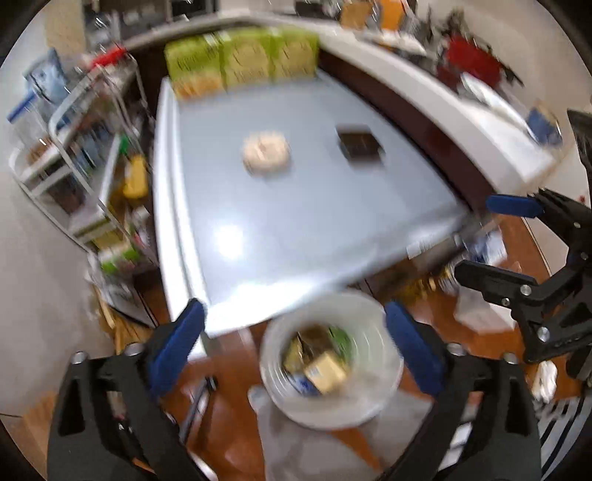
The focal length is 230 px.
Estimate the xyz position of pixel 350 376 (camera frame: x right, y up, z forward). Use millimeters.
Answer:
(143, -342, 489)

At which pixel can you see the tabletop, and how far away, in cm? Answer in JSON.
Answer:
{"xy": [296, 229], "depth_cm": 23.1}

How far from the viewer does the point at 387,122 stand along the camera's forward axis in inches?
13.78

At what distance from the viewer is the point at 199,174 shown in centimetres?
26.2

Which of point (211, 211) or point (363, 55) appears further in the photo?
point (363, 55)

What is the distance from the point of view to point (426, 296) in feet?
3.111

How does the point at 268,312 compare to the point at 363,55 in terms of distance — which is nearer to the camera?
the point at 268,312

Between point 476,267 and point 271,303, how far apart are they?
156 mm

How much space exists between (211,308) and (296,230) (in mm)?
112

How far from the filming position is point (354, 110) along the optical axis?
36.0cm

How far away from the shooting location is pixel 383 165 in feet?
0.953

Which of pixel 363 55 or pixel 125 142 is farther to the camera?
pixel 125 142

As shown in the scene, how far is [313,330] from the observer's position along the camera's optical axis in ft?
1.843

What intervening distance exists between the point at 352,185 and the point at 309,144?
9.1 centimetres

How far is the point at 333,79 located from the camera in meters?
0.432

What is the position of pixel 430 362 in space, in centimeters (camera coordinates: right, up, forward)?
(5.0, -4.4, 6.4)

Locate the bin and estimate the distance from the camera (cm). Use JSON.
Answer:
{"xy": [331, 365], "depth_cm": 46.5}

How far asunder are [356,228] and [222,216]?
14.3 centimetres

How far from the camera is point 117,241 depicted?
0.592 meters
